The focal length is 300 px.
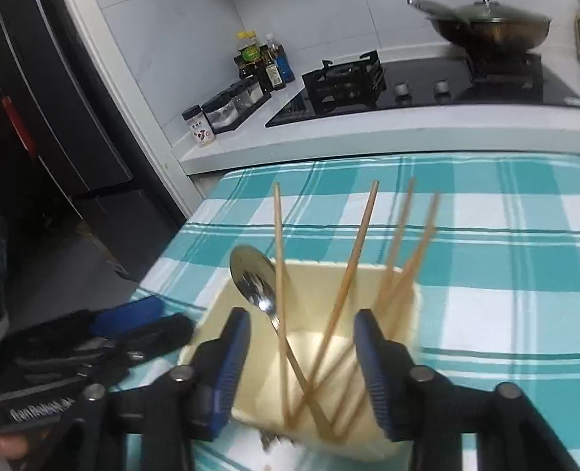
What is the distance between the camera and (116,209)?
1.056 meters

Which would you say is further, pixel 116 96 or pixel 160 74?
pixel 160 74

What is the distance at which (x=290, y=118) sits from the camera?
2.243ft

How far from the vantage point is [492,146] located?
41.7cm

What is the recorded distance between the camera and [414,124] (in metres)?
0.478

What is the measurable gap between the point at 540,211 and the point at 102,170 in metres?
1.179

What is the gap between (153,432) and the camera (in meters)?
0.057

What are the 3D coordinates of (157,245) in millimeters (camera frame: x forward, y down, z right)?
(1101, 37, -512)

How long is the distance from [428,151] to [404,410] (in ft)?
1.663

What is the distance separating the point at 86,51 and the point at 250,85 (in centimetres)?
51.7

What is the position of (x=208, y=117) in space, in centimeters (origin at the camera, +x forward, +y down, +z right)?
(77.6, -32.5, -22.6)

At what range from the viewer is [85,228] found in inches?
65.08

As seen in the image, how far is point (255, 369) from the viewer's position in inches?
11.12

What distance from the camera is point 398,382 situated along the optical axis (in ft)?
0.262

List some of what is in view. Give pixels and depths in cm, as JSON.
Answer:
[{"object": "checked-cloth bench", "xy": [528, 288], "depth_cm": 25.3}, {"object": "cream container", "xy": [313, 294], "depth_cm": 25.3}, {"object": "lidded wok", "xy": [488, 21], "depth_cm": 38.5}]

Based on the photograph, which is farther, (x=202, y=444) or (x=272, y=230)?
(x=272, y=230)

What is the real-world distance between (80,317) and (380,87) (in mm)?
748

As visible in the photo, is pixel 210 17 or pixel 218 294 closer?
pixel 218 294
